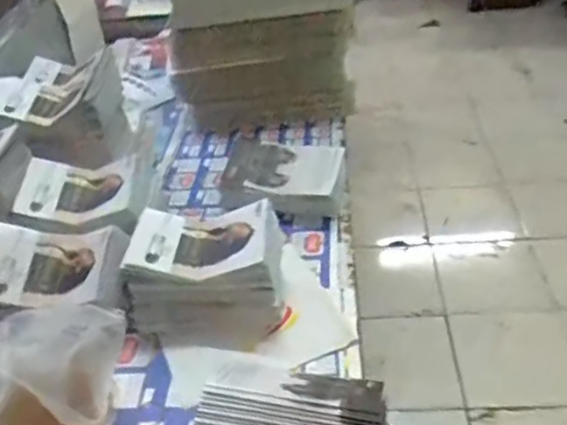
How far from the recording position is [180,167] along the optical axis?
1.115 meters

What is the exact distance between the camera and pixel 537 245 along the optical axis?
5.923 feet

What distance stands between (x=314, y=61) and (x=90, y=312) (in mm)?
651

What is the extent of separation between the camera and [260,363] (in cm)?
70.1

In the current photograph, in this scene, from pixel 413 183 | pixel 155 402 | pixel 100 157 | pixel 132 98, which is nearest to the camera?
pixel 155 402

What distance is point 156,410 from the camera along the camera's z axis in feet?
2.231

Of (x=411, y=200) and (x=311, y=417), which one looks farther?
(x=411, y=200)

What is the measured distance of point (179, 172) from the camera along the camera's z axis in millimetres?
1105

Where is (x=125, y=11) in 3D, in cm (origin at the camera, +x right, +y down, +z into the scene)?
(-43.0, -54.6, 164.2)

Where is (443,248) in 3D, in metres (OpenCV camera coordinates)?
(0.514, 0.117, 1.943)

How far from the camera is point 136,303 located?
2.443 feet

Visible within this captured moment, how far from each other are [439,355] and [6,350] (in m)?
1.341

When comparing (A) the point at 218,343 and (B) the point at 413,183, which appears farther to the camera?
(B) the point at 413,183

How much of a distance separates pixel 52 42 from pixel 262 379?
4.137ft

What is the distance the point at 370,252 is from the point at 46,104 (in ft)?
3.888

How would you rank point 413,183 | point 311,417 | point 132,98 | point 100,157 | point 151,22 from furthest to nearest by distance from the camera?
point 413,183, point 151,22, point 132,98, point 100,157, point 311,417

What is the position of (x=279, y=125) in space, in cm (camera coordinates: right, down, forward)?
(-0.7, -16.4, 113.8)

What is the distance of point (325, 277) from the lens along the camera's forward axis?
2.712 ft

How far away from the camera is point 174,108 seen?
1260 mm

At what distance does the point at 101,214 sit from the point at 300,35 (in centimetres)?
47.6

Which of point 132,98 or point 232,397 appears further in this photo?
point 132,98

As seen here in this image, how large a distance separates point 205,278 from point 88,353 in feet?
0.514

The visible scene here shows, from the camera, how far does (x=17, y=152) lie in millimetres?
897
